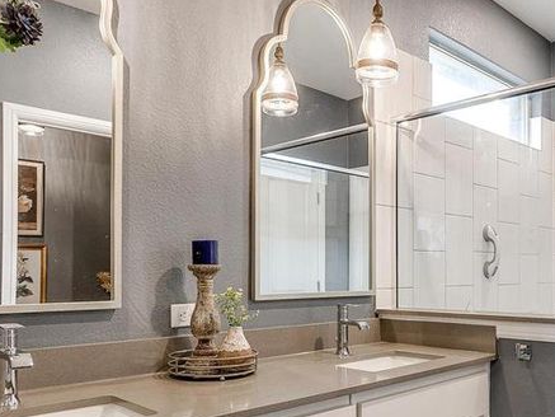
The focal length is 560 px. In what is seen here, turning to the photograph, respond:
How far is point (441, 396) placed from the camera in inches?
68.3

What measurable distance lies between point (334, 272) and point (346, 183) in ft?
1.26

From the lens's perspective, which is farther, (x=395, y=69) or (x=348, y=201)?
(x=348, y=201)

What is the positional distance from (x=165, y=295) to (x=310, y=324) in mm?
606

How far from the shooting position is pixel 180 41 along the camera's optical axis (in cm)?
201

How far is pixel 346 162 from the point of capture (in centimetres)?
242

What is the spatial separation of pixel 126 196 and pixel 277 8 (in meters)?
0.97

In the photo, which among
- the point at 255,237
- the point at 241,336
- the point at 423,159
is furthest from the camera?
the point at 423,159

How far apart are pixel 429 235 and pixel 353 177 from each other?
0.50 meters

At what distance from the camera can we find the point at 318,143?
2.33 m

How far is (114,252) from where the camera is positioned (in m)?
1.78

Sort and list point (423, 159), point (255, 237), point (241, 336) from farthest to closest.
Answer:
1. point (423, 159)
2. point (255, 237)
3. point (241, 336)

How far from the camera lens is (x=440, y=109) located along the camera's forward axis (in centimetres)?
248

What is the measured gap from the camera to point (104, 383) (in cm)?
168

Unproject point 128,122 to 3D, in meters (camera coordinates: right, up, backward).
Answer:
(-0.43, 0.25, -1.87)

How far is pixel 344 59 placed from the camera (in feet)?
8.13

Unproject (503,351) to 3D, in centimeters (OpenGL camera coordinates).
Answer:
(83, -53, -192)

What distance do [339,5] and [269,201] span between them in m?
0.96

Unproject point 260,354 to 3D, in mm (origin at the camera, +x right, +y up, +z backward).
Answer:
(-55, -531, -2045)

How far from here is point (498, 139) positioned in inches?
110

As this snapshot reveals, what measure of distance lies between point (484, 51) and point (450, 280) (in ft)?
4.95

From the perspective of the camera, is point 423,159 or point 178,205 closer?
point 178,205

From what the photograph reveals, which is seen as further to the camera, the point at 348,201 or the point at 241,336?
the point at 348,201
